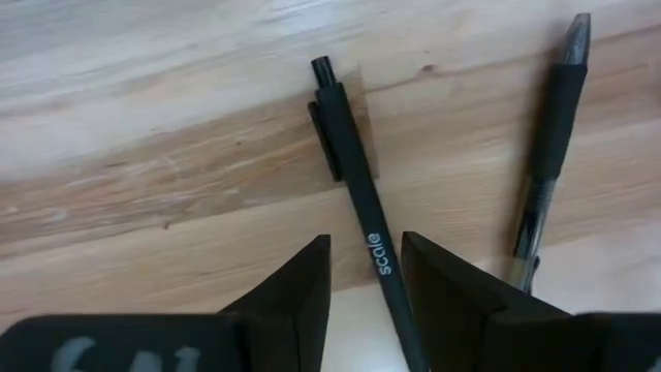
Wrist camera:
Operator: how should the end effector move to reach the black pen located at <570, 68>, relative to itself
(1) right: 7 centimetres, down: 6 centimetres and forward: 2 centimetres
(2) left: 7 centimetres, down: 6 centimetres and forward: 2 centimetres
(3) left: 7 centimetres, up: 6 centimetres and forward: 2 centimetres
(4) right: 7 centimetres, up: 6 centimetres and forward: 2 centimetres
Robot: 4
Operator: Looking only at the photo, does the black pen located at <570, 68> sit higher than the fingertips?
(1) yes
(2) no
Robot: 1
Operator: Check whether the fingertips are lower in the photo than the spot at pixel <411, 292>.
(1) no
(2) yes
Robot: 1
